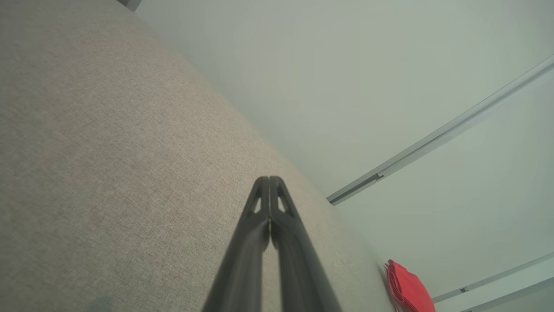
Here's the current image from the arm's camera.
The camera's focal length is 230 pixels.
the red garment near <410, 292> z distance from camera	0.520 m
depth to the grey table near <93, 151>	0.182 m
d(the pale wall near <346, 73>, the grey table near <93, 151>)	0.722 m
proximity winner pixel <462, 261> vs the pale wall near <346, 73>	the pale wall near <346, 73>
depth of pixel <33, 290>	0.115 m
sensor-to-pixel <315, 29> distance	0.686 m
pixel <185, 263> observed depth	0.189 m
